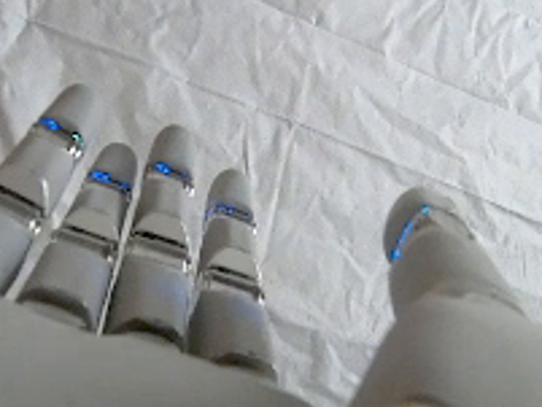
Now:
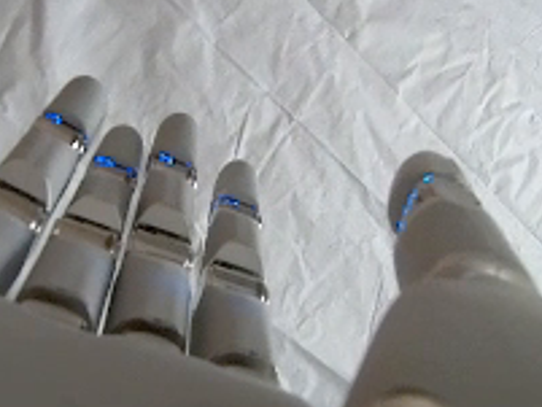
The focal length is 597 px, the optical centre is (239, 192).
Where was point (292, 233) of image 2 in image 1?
[329, 232]
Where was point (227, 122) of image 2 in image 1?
[227, 153]
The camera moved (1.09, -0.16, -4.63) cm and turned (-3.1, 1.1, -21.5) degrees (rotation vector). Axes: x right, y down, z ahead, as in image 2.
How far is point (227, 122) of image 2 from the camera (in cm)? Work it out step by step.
Same point in image 1: (227, 153)
Lens distortion: small, but non-square pixels can throw off triangulation
Depth by eye ≈ 68.7 cm
